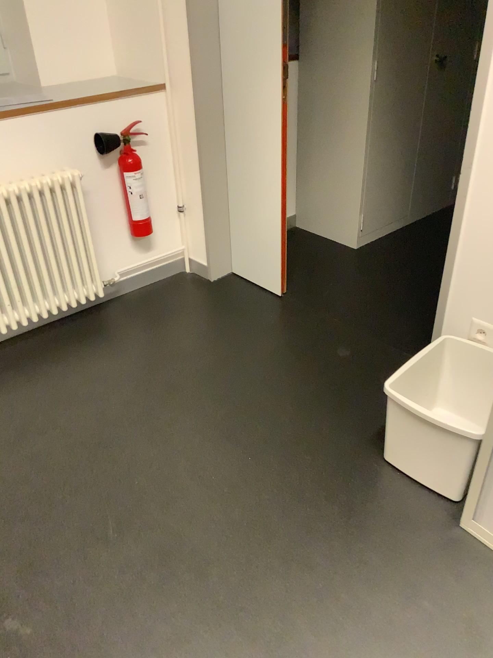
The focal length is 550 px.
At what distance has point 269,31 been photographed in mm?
2197

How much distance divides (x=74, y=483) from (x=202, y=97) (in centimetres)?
178

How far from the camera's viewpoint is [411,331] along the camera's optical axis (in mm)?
2475

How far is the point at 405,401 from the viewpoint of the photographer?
5.55ft

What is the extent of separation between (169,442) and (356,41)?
214 centimetres

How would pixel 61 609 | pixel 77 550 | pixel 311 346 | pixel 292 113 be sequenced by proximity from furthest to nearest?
pixel 292 113
pixel 311 346
pixel 77 550
pixel 61 609

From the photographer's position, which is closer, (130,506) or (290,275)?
(130,506)

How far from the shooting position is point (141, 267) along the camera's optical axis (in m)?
2.91

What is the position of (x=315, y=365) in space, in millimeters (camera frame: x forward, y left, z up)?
(2283, -294, -180)

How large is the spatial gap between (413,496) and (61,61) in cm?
250

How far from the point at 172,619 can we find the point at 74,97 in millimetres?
2088

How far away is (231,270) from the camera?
2943mm

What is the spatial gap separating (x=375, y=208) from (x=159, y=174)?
4.21 feet

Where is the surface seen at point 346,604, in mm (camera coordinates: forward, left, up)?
(1415, -262, -729)

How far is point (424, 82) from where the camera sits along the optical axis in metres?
3.08

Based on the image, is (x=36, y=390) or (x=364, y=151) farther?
(x=364, y=151)

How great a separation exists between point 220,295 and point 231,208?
45 cm

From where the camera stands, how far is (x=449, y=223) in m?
1.74

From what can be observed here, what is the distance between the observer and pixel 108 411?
6.85 ft

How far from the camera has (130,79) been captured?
109 inches

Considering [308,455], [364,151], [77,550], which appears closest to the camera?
[77,550]

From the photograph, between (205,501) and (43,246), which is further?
(43,246)

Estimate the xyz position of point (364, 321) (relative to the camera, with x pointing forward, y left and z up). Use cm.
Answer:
(255, -56, 0)
